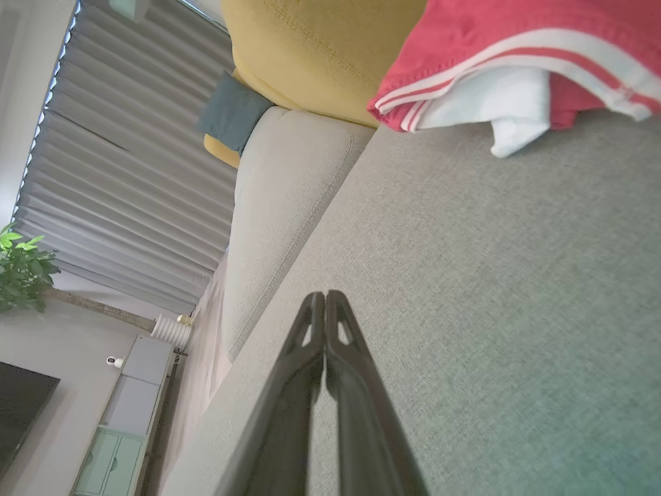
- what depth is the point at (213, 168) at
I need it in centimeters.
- approximately 361.7 centimeters
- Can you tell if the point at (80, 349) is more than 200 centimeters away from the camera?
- yes
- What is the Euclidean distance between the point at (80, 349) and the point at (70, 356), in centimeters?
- approximately 11.6 centimeters
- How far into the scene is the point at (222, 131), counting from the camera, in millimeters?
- approximately 2632 millimeters
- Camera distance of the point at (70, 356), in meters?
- approximately 2.747 meters
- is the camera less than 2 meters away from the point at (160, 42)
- no
